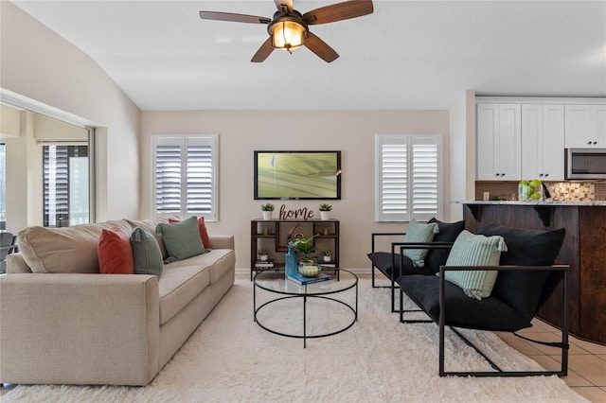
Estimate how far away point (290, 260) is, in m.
2.725
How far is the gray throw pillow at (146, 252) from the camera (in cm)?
234.2
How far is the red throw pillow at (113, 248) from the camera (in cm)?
210.9
